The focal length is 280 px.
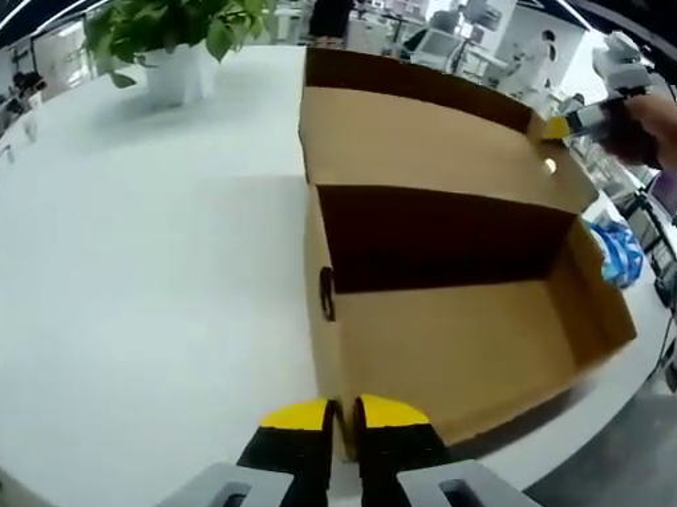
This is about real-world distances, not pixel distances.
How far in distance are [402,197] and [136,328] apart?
229 millimetres

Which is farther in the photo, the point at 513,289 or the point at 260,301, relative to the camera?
the point at 513,289

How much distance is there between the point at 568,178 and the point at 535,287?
142mm

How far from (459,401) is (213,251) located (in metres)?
0.24

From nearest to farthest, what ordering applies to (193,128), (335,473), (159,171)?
1. (335,473)
2. (159,171)
3. (193,128)

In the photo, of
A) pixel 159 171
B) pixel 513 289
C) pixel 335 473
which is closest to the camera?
pixel 335 473

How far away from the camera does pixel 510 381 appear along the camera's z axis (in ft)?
0.60

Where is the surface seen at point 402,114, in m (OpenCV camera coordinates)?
(0.061, -0.135, 0.242)

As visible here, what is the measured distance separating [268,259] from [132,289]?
0.13 m

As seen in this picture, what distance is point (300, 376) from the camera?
18.4 centimetres

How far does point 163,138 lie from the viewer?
34.3 centimetres

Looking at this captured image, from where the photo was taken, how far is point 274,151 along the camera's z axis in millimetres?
342

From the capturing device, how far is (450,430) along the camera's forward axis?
0.14 meters

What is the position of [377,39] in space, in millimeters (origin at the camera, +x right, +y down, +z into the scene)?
(391, -2301, 2327)

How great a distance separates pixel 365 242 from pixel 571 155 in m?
0.29

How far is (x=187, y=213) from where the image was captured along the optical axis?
0.26 m

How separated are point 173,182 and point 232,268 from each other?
0.513 ft

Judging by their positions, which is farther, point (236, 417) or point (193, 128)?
point (193, 128)

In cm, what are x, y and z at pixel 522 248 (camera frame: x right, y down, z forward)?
(18.8, -0.8, 24.4)

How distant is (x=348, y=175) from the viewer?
0.17 m

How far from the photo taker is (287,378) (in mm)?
181

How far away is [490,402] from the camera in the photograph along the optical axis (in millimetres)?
171

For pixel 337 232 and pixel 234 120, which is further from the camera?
pixel 234 120
